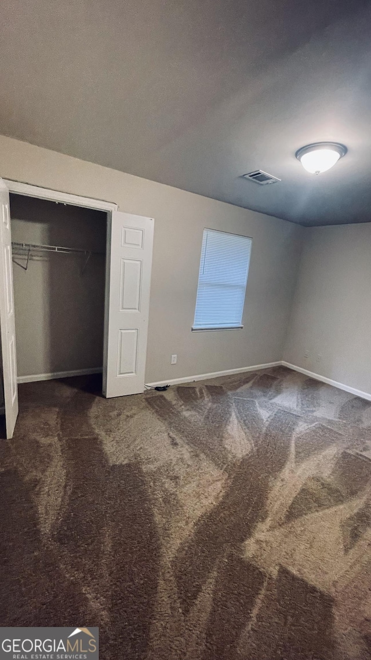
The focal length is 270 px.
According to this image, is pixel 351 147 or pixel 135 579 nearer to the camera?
pixel 135 579

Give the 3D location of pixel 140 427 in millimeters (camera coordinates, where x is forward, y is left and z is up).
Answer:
(2742, 450, -972)

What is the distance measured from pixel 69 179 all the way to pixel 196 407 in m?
2.74

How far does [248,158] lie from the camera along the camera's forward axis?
2316 millimetres

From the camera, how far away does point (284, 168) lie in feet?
8.07

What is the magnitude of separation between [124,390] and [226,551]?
82.1 inches

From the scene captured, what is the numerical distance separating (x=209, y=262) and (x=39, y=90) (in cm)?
254

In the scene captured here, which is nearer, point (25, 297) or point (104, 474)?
point (104, 474)

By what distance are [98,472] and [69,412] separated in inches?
39.1

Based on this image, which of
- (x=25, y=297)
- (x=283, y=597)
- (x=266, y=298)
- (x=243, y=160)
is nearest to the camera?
(x=283, y=597)

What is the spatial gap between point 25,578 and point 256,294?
4060 millimetres

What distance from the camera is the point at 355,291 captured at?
4.12m

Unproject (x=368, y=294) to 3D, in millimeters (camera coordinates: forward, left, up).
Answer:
(3977, -2654, 509)

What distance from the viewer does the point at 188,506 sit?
6.16 ft

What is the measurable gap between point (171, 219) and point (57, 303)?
1.83 metres

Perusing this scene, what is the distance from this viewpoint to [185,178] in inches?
114

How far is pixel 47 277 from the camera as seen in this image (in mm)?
3453

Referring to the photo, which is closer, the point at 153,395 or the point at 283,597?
the point at 283,597

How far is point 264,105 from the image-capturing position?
63.6 inches

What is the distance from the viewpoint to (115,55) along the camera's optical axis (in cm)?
134

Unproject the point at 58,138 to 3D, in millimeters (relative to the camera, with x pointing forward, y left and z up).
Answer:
(2230, 1031, 1555)

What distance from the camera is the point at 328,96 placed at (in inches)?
58.9

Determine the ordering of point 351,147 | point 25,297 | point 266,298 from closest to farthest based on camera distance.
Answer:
point 351,147, point 25,297, point 266,298
